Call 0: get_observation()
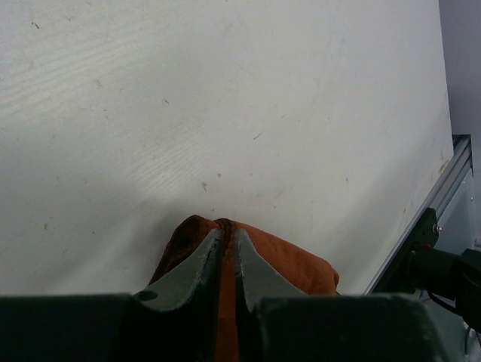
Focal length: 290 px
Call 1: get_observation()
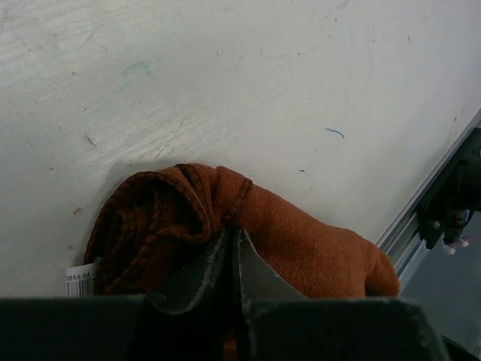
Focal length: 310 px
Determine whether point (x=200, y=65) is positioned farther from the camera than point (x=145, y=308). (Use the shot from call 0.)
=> yes
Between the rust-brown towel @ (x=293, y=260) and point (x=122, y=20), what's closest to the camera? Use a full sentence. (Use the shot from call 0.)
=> Of the rust-brown towel @ (x=293, y=260) and point (x=122, y=20), the shallower in depth is point (x=122, y=20).
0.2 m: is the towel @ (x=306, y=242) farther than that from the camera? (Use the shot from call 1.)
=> no
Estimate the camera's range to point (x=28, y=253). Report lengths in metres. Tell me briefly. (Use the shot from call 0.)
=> The camera's distance to point (x=28, y=253) comes out to 0.158 m.
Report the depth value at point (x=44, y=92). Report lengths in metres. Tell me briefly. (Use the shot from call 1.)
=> Point (x=44, y=92) appears at a camera distance of 0.117 m.
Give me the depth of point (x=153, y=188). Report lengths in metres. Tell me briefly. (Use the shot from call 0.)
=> Point (x=153, y=188) is at a depth of 0.196 m.
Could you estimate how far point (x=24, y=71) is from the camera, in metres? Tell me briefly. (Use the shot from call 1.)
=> Measured from the camera, point (x=24, y=71) is 0.113 m away.
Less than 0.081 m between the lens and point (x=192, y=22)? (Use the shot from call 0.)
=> no
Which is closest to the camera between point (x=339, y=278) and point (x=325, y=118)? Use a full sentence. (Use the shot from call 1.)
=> Measured from the camera, the closer of point (x=339, y=278) and point (x=325, y=118) is point (x=339, y=278).
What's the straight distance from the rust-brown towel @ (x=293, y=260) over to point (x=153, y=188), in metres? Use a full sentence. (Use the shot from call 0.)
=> Between the rust-brown towel @ (x=293, y=260) and point (x=153, y=188), the distance is 0.108 m.
